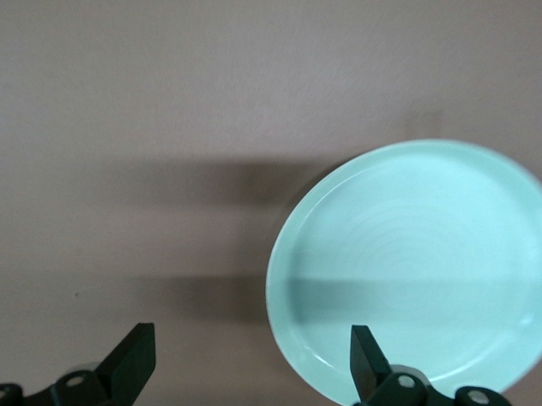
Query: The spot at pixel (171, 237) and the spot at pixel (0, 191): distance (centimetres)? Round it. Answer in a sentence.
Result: The vector from the spot at pixel (171, 237) to the spot at pixel (0, 191) has a length of 12 cm.
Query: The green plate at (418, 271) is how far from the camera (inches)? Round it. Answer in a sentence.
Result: Measured from the camera, the green plate at (418, 271) is 9 in away.
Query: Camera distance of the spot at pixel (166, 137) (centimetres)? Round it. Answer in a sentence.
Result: The camera is separated from the spot at pixel (166, 137) by 21 cm.
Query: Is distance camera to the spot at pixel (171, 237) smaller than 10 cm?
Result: no
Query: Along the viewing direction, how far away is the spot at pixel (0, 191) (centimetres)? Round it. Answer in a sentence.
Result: The range from the camera to the spot at pixel (0, 191) is 22 cm.
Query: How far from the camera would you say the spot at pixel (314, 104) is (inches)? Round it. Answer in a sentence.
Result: From where the picture was taken, the spot at pixel (314, 104) is about 8 in away.
